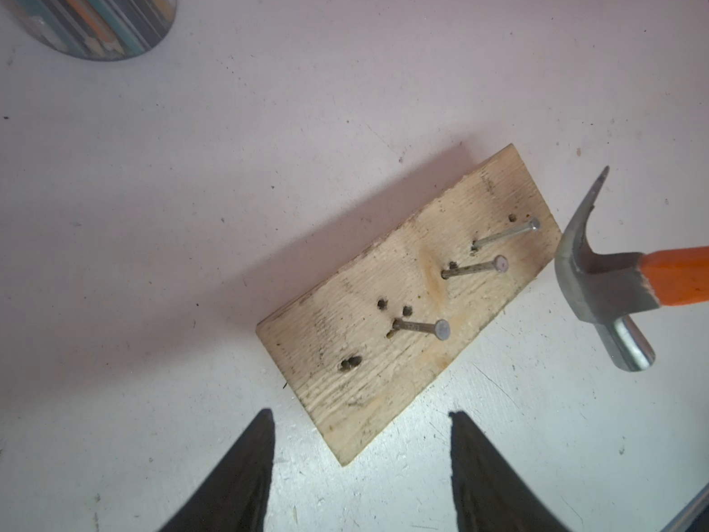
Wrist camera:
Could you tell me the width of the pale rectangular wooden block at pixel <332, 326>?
7.9 centimeters
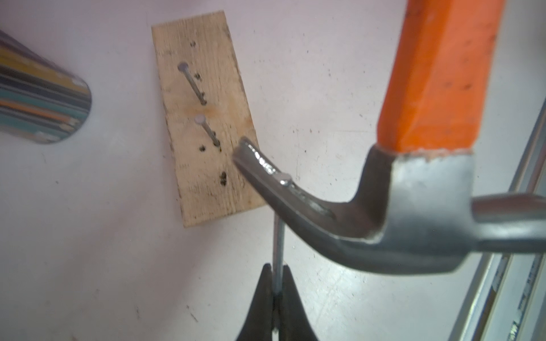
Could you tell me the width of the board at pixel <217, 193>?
7.8 centimeters
